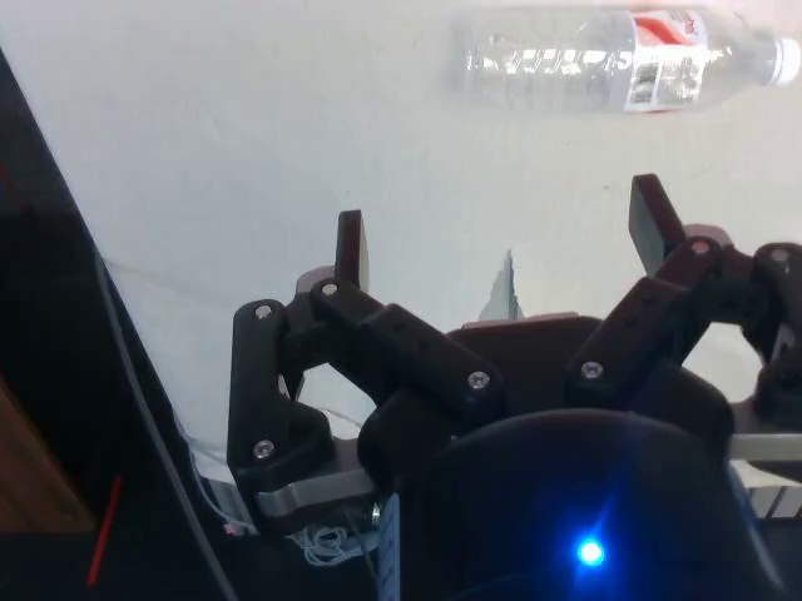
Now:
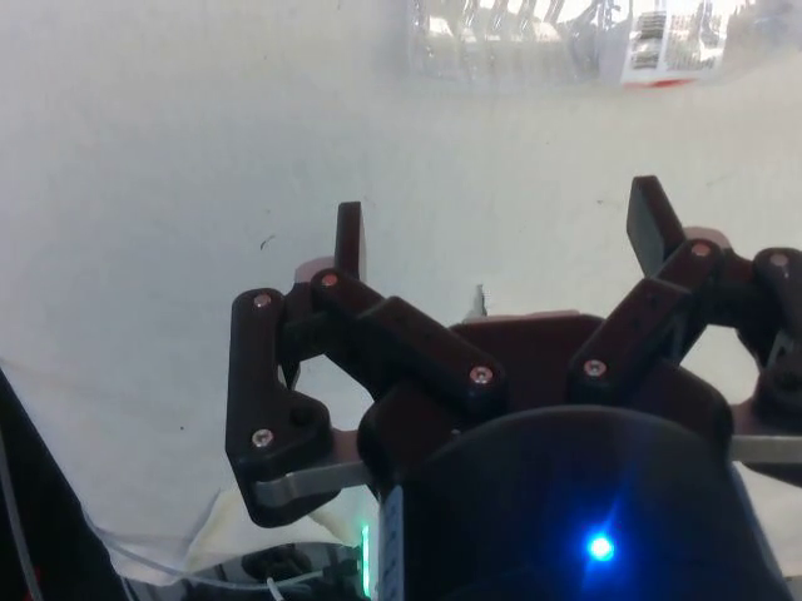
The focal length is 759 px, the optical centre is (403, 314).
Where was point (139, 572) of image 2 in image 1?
[221, 475]
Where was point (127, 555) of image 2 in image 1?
[212, 458]
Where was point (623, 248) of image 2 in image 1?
[623, 224]
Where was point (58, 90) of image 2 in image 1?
[198, 102]
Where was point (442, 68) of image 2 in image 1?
[490, 89]
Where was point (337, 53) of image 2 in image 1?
[411, 78]
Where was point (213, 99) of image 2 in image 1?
[314, 110]
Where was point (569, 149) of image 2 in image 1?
[584, 150]
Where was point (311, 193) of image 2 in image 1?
[383, 180]
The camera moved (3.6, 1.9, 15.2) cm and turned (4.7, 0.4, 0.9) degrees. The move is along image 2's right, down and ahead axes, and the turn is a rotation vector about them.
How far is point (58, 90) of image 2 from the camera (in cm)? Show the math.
Match in image 1: (198, 102)
Lens distortion: small
Without the rotation = (198, 102) rotated by (-4.7, -0.4, -0.9) degrees = (193, 171)
Disparity in x = 193 - 58 = 135 px
Pixels from centre = 193 - 403 = -210 px
Depth = (focal length * move right - pixels from centre * move ahead) / disparity = (759 * 3.6 - (-210) * 15.2) / 135 = (2732.4 - (-3192)) / 135 = 5924.4 / 135 = 43.9 cm
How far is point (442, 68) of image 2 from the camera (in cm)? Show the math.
Match in image 1: (490, 89)
Lens distortion: small
Without the rotation = (490, 89) rotated by (-4.7, -0.4, -0.9) degrees = (480, 154)
Disparity in y = 154 - 68 = 86 px
Pixels from centre = 154 - 314 = -160 px
Depth = (focal length * move down - pixels from centre * move ahead) / disparity = (759 * 1.9 - (-160) * 15.2) / 86 = (1442.1 - (-2432)) / 86 = 3874.1 / 86 = 45.0 cm
